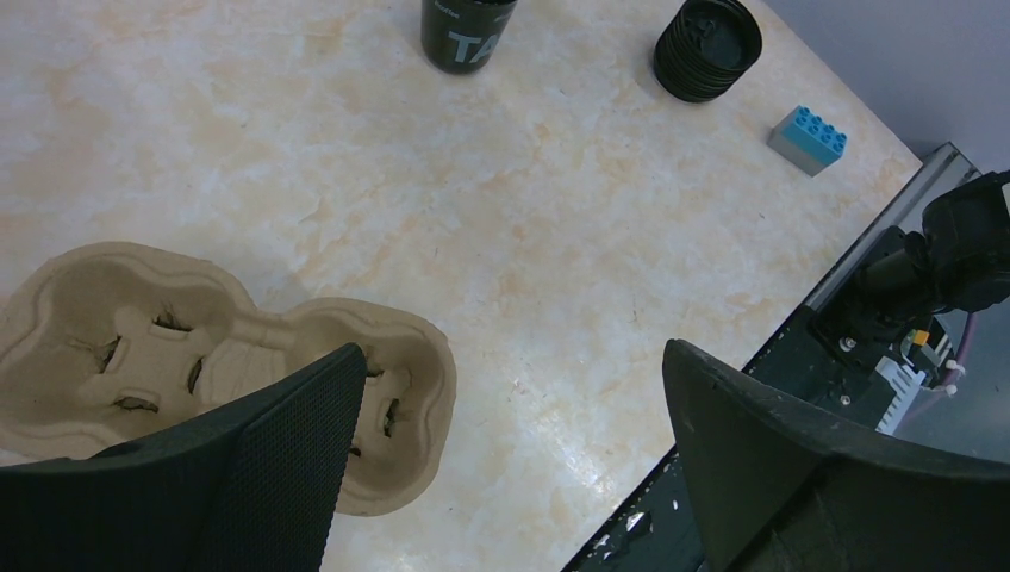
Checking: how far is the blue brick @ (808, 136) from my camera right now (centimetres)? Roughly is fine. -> 53 centimetres
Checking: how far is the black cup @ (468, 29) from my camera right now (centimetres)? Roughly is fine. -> 41 centimetres
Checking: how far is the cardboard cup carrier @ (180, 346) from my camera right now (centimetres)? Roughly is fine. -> 29 centimetres
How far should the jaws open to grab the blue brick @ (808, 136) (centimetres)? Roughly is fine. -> 7 centimetres
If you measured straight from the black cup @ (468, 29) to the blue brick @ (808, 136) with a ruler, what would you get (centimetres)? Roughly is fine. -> 37 centimetres
